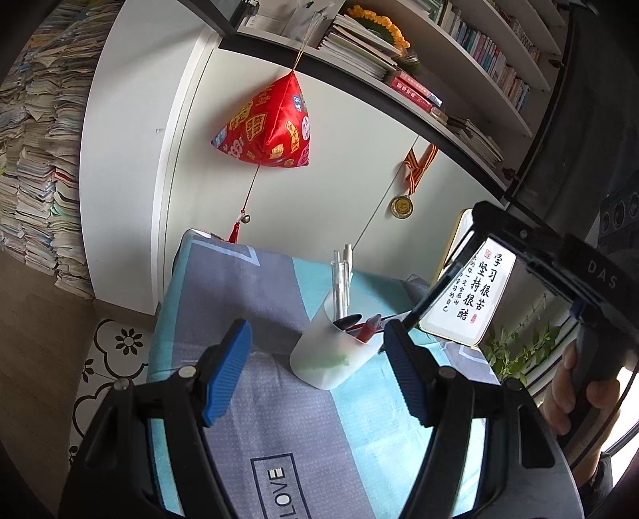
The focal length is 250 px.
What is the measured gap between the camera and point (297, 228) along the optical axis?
62.9cm

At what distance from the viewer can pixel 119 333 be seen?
57.7 cm

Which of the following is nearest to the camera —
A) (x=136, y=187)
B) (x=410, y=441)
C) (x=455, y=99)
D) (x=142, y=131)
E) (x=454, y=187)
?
(x=410, y=441)

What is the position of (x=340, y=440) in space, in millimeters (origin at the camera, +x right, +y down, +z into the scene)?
(19, 179, 196)

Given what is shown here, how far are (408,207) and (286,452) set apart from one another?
2.055 feet

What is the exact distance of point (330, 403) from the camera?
9.07 inches

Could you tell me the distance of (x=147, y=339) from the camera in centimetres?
62.6

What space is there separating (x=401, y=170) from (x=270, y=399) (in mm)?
585

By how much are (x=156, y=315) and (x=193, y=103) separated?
2.045 feet

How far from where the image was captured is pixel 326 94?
433mm

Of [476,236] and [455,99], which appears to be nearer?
[476,236]

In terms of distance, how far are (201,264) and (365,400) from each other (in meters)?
0.273

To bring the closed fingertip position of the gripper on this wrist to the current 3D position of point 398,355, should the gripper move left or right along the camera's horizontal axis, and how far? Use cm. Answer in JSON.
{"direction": "right", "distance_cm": 3.3}

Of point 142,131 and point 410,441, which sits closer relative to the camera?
point 410,441

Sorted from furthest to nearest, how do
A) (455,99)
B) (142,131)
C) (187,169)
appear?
(455,99) → (187,169) → (142,131)

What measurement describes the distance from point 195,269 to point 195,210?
310 mm

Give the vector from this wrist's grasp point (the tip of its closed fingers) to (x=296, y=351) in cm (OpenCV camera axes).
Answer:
(-2.6, 5.9, 11.1)

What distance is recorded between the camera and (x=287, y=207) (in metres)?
0.584

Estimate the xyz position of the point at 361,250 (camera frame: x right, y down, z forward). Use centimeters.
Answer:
(12.0, -3.0, 72.1)

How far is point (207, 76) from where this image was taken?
0.351 meters

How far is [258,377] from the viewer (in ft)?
0.722

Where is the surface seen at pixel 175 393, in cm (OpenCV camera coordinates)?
(-4.7, 4.3, 6.0)

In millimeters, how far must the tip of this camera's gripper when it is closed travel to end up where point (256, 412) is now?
134

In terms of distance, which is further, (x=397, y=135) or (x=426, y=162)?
(x=426, y=162)

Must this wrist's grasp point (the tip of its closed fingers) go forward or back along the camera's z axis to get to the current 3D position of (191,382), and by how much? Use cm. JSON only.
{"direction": "back", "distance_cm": 6.3}

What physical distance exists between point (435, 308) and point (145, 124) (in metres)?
0.654

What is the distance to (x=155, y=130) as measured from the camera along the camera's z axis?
1.124 feet
